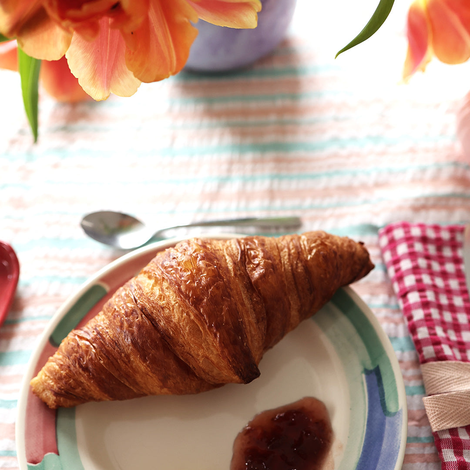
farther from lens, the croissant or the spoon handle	spoon handle
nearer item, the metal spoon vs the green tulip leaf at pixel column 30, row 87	green tulip leaf
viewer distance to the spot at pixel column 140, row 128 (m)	0.538
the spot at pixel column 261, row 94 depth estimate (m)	0.550
